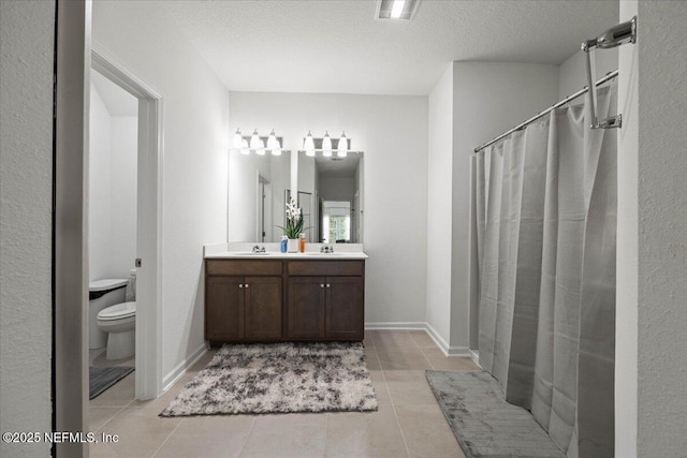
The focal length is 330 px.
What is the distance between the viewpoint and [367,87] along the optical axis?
11.0 feet

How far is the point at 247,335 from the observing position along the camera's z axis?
2.90 m

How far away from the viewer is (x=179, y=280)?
2.41 meters

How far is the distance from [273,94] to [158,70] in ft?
5.01

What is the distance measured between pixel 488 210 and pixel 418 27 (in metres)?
1.44

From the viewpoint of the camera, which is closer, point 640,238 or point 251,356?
point 640,238

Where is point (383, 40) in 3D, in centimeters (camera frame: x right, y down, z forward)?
(31, -145, 251)

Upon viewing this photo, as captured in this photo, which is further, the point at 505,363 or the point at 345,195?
the point at 345,195

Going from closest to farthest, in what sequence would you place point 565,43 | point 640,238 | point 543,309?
1. point 640,238
2. point 543,309
3. point 565,43

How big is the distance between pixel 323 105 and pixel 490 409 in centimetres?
308

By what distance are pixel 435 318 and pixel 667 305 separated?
2636 mm

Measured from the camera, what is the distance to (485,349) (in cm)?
246

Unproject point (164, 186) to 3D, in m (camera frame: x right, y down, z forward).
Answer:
(-1.18, -0.28, 2.15)

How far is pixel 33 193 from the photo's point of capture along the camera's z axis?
495 millimetres

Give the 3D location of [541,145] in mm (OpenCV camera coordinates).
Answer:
(1107, -468, 1821)

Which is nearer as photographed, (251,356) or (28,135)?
(28,135)

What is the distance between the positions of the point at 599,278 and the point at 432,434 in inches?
45.0

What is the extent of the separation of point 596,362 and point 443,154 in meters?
2.09

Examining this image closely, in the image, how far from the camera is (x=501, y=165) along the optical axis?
229 centimetres

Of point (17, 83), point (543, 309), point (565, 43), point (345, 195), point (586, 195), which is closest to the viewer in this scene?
point (17, 83)

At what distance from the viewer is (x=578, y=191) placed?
5.20 feet

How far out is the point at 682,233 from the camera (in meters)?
0.70

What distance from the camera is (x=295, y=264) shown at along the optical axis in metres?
2.95
